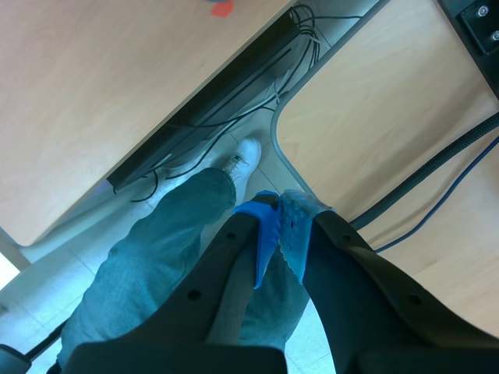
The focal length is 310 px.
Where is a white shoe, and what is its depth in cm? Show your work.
Pixel: (242, 165)
Opposite edges: (227, 164), (251, 174)
Span in pixels = √((251 - 227)² + (174 - 164)²) = 26 px
Physical span ≈ 9.3 cm
Distance = focal length · physical span / span in pixels = 310 · 9.3 / 26 = 110.9 cm
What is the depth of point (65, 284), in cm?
141.2
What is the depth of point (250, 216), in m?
0.104
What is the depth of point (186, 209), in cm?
88.1
